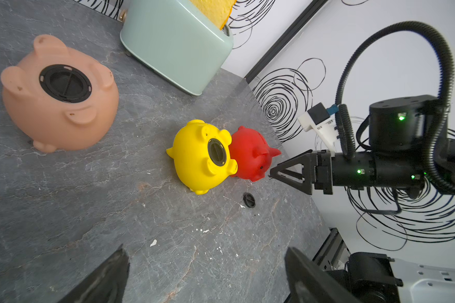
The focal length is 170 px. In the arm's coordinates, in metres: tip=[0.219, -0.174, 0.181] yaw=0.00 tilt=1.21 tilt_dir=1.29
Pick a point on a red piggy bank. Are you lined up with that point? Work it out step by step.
Red piggy bank: at (252, 153)
Going straight down, the gripper lands at: (117, 276)
Gap right in the picture ≈ 0.198 m
Gap up in the picture ≈ 0.216 m
Picture right, in the arm's axes = (cos(yaw), sin(yaw)) = (cos(0.00), sin(0.00)) = (1.000, 0.000)
Picture up, in the arm's axes = (-sin(yaw), cos(yaw)) = (0.000, 1.000)
Move = gap right · picture right + gap up · picture up = 0.198 · (1.000, 0.000) + 0.216 · (0.000, 1.000) = (0.198, 0.216) m
Goal = tip + move = (0.219, -0.174) + (0.198, 0.216) = (0.417, 0.042) m
Length of the move = √(0.198² + 0.216²) = 0.293 m
Lined up (within 0.02 m)? 0.293 ≥ 0.02, so no
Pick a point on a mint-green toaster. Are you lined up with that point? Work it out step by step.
Mint-green toaster: at (168, 34)
Going straight down, the gripper lands at: (117, 276)
Gap right in the picture ≈ -0.039 m, ignoring height (the point only appears right of the landing spot because of the viewpoint)
Gap up in the picture ≈ 0.390 m
Picture right, in the arm's axes = (cos(yaw), sin(yaw)) = (cos(0.00), sin(0.00)) = (1.000, 0.000)
Picture up, in the arm's axes = (-sin(yaw), cos(yaw)) = (0.000, 1.000)
Move = gap right · picture right + gap up · picture up = -0.039 · (1.000, 0.000) + 0.390 · (0.000, 1.000) = (-0.039, 0.390) m
Goal = tip + move = (0.219, -0.174) + (-0.039, 0.390) = (0.180, 0.216) m
Length of the move = √((-0.039)² + 0.390²) = 0.392 m
Lined up (within 0.02 m)? 0.392 ≥ 0.02, so no
